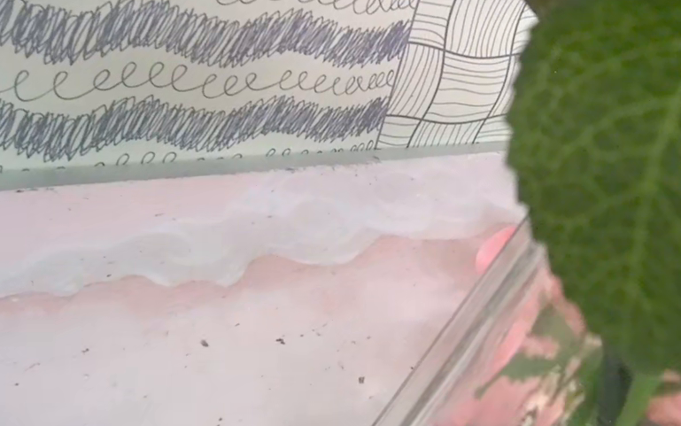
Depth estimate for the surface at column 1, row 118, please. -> 32.9 cm
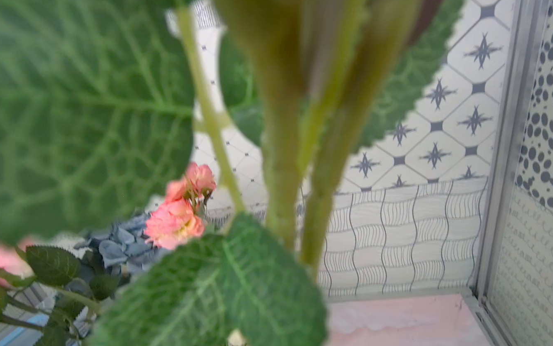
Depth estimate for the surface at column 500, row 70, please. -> 48.3 cm
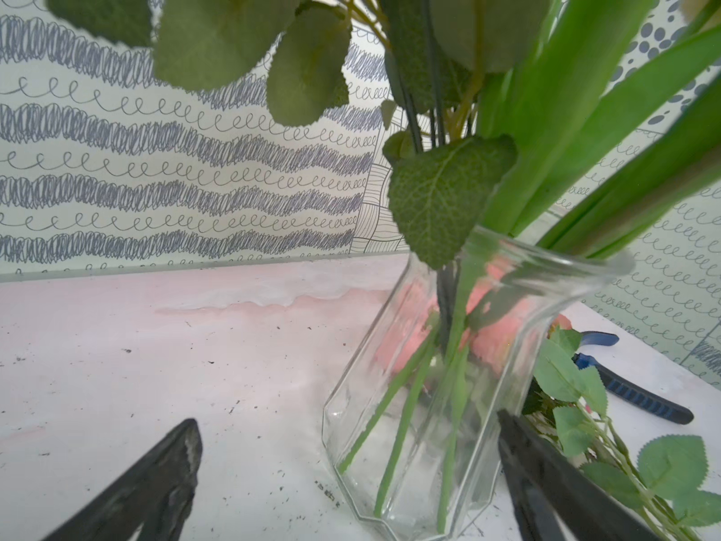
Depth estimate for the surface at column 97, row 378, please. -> 21.0 cm
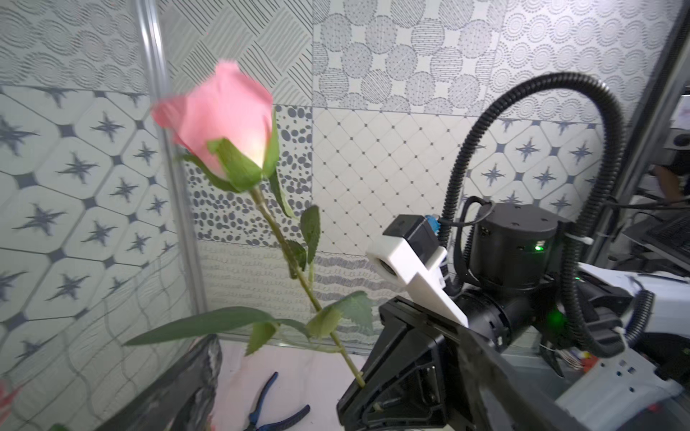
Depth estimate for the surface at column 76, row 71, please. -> 38.1 cm
